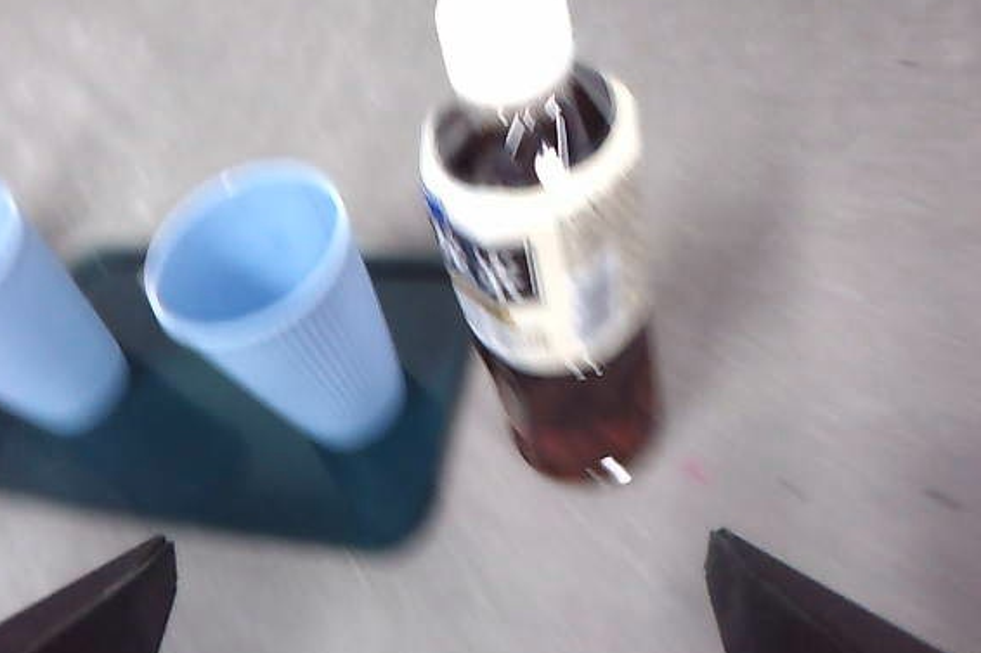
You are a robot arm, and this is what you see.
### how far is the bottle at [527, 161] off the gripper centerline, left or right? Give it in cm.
2.2 centimetres to the right

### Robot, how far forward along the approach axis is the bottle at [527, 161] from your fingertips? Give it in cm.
~10.4 centimetres

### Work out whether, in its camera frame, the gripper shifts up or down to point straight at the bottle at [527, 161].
up

